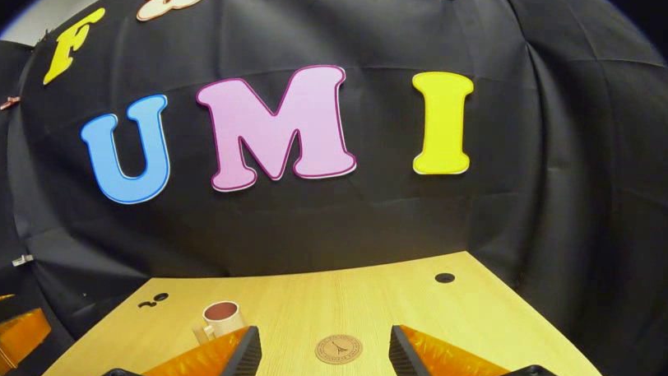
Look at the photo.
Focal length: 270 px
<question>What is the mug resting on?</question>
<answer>the wooden table</answer>
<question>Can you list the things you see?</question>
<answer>a mug, a round coaster, a wooden table, colorful letters, a black curtain, orange gripper fingers</answer>
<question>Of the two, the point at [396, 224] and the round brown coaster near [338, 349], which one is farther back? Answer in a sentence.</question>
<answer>The point at [396, 224] is further away.</answer>
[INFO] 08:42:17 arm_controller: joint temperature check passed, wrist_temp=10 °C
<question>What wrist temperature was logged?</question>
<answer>10 °C</answer>
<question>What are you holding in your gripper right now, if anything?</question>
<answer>My gripper isn't holding anything.</answer>
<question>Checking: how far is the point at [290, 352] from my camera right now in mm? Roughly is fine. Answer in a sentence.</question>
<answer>I'd say 403 mm.</answer>
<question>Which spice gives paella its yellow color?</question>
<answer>saffron</answer>
